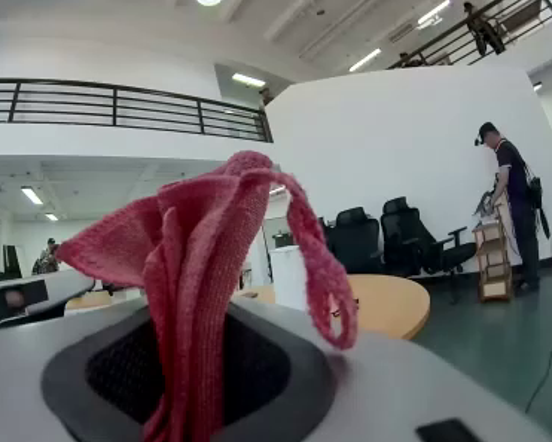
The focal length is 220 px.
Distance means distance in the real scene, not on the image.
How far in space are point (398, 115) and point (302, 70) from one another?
15.652ft

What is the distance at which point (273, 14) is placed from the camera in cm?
461.5

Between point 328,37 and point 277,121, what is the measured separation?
4017mm

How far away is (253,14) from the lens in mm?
4473

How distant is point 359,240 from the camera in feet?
8.39

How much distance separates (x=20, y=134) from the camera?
1443 mm

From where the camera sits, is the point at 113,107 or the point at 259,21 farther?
the point at 259,21

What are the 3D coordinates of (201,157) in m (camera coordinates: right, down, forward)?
(-1.157, -1.018, 3.371)

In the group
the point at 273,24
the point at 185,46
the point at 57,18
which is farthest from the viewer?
the point at 273,24

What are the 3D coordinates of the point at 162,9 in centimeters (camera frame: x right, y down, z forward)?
(-210.6, -463.8, 317.4)

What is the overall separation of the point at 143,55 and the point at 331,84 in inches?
139.07

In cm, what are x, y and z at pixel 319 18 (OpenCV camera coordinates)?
(166.7, -545.1, 508.1)

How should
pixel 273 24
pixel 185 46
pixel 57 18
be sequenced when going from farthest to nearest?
pixel 273 24 → pixel 185 46 → pixel 57 18

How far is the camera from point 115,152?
7.832ft

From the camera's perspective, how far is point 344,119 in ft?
12.00

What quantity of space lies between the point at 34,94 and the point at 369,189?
17.277 feet

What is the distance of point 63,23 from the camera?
1765mm

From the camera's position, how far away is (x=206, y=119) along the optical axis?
149.60 inches

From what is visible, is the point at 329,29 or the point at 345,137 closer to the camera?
the point at 345,137

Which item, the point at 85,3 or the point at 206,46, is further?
the point at 206,46

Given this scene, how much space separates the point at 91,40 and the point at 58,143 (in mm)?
2286

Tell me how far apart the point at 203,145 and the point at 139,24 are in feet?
9.85

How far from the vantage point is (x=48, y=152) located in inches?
68.39
